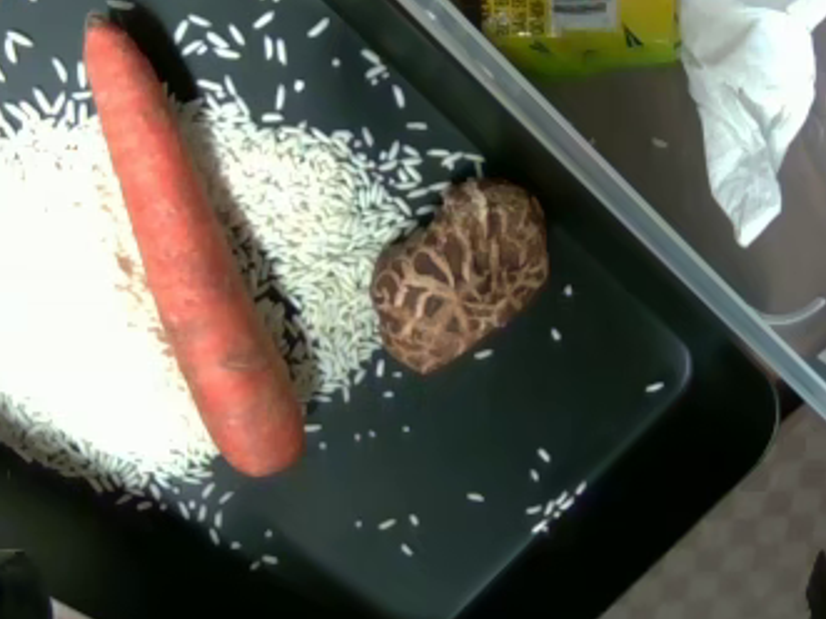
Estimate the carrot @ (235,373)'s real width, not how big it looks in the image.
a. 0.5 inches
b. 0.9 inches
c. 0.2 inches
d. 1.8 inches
b.
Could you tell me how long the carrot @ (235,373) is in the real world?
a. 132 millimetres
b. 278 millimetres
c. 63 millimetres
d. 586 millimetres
a.
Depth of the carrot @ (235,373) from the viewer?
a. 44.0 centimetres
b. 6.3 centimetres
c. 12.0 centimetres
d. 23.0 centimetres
d.
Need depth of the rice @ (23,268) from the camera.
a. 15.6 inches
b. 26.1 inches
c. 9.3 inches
c.
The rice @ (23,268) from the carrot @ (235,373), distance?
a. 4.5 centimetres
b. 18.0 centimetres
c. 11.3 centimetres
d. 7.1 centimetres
d.
